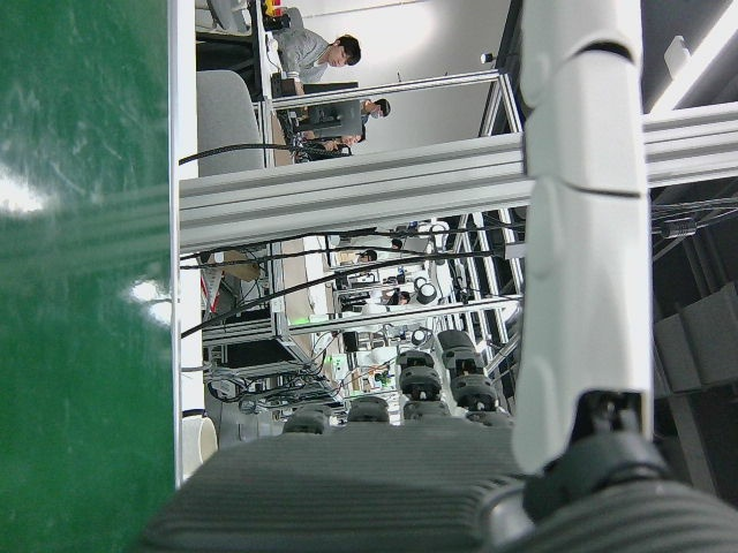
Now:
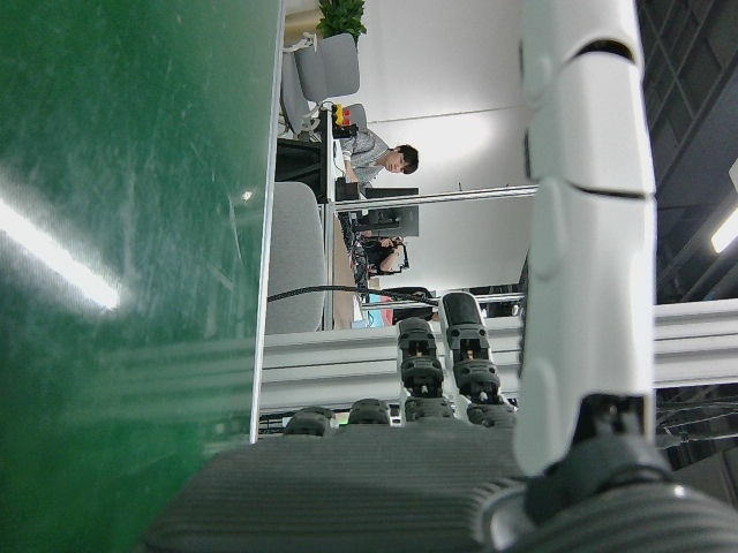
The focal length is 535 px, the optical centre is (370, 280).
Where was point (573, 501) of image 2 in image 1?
on the gripper
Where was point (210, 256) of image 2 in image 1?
[106, 48]
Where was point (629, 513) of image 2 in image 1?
on the gripper
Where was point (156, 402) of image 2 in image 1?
[62, 143]
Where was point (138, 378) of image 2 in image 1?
[41, 113]
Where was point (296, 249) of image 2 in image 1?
[232, 141]
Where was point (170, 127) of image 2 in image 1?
out of view
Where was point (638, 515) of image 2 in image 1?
on the gripper
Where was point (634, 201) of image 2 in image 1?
on the gripper
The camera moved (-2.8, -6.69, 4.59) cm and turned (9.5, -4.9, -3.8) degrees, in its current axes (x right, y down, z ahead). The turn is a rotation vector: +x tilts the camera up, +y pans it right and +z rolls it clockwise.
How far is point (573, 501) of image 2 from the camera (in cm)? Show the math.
Same point in image 1: it moves with the camera, so can't triangulate
Estimated depth ~ 6.4 cm
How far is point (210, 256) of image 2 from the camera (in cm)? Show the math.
Same point in image 1: (106, 48)
Lens distortion: small
Corrected for the turn = (106, 48) rotated by (-9.5, 4.9, 3.8) degrees = (185, 139)
Shift in y = 139 - 256 = -117 px
Pixels from centre = 139 - 280 = -141 px
Depth = (focal length * move down - pixels from centre * move ahead) / shift = (535 * (-6.69) - (-141) * 4.59) / (-117) = (-3579.15 - (-647.19)) / (-117) = -2931.96 / (-117) = 25.1 cm
